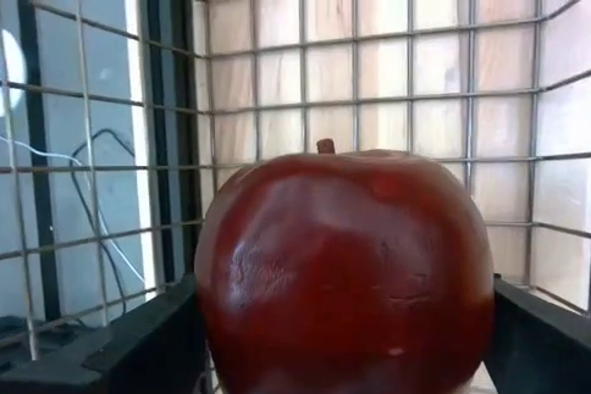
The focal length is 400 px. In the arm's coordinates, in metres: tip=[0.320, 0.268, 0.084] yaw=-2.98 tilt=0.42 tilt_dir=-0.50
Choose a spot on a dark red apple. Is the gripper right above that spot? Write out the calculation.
Dark red apple: at (347, 293)
Where the gripper would land: (343, 292)
Offset right in the picture ≈ 0.010 m
Offset up in the picture ≈ 0.009 m
Picture right, in the arm's axes = (cos(yaw), sin(yaw)) = (cos(-2.98), sin(-2.98)) = (-0.987, -0.161)
Picture up, in the arm's axes = (-sin(yaw), cos(yaw)) = (0.161, -0.987)
Move = offset right * picture right + offset up * picture up = 0.010 * (-0.987, -0.161) + 0.009 * (0.161, -0.987) = (-0.008, -0.010) m
Goal = tip + move = (0.320, 0.268) + (-0.008, -0.010) = (0.312, 0.258) m
Distance to move = sqrt((-0.008)^2 + (-0.010)^2) = 0.013 m
Lined up (within 0.02 m)? 0.013 < 0.02, so yes
